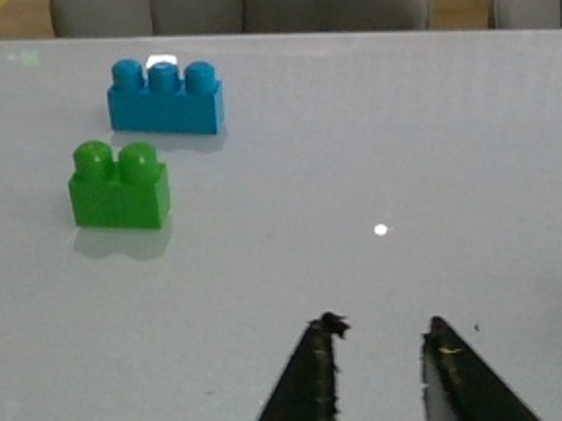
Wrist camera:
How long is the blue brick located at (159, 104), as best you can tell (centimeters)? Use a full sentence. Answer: The real-world length of the blue brick located at (159, 104) comes to approximately 9.8 centimeters.
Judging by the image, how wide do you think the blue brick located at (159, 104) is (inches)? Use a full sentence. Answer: The blue brick located at (159, 104) is roughly 2.3 inches across.
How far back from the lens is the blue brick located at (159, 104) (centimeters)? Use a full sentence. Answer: The blue brick located at (159, 104) has a depth from the camera of 66.6 centimeters.
